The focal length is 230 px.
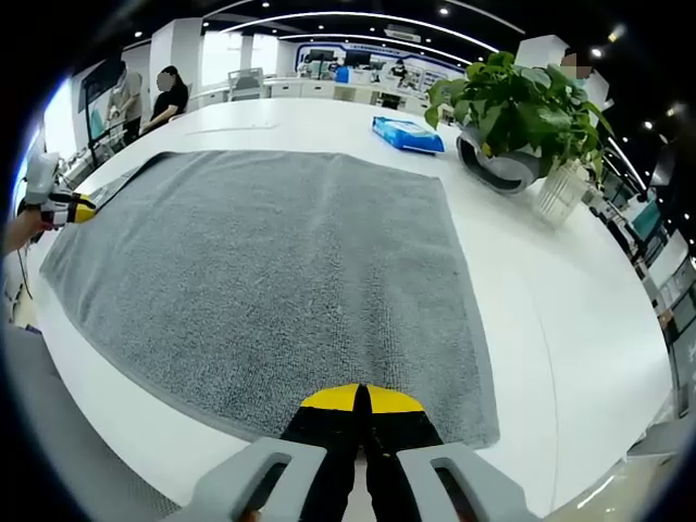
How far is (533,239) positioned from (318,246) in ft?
0.99

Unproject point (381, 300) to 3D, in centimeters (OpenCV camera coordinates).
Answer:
(1.5, 1.5, 15.7)

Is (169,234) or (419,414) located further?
(169,234)

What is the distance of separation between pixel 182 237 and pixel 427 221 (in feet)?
0.81

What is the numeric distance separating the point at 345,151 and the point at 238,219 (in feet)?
0.73

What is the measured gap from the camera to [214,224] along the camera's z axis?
0.594ft

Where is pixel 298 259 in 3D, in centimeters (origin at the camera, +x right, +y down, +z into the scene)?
(-4.5, -1.4, 16.9)

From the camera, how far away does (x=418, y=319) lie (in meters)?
0.15

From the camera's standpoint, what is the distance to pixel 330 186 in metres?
0.25

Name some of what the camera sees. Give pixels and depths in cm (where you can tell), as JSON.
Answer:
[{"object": "ribbed white cup", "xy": [562, 190]}, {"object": "blue wipes pack", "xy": [407, 133], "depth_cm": 37.3}, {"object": "potted plant", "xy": [522, 103]}, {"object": "table", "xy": [544, 326], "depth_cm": 16.4}, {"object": "towel", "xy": [272, 272], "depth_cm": 15.8}]

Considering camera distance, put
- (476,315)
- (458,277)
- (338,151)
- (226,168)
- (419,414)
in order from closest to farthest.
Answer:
(419,414) < (476,315) < (458,277) < (226,168) < (338,151)

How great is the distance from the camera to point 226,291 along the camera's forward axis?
0.14 meters

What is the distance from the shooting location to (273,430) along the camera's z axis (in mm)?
94

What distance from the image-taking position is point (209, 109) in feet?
2.17

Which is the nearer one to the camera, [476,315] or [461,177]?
[476,315]

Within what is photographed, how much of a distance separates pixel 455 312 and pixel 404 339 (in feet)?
0.16

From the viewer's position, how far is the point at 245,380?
0.354 feet

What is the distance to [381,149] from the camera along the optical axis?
1.186 ft
